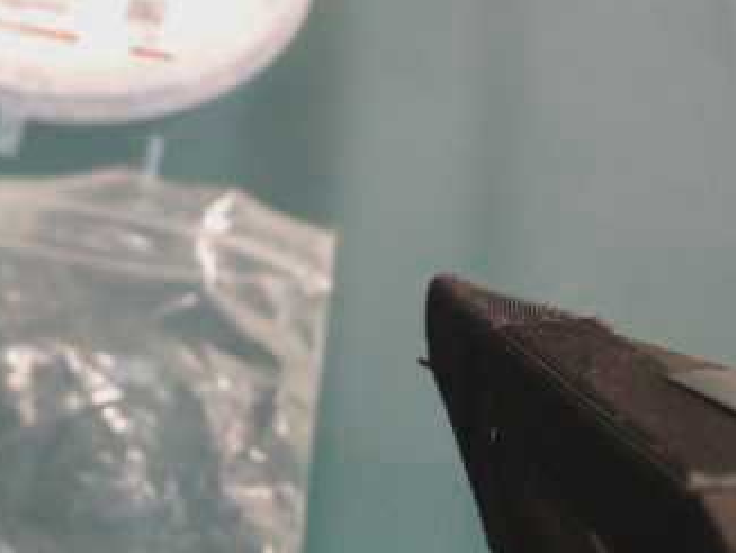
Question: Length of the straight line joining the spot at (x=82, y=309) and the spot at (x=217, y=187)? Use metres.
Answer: 0.064

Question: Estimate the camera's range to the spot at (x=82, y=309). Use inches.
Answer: 15.6

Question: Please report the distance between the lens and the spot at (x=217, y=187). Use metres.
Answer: 0.438

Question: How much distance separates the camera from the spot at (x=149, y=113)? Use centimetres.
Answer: 45.2

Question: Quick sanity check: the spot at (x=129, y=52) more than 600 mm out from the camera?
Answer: No.

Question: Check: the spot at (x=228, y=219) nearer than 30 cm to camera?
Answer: No.

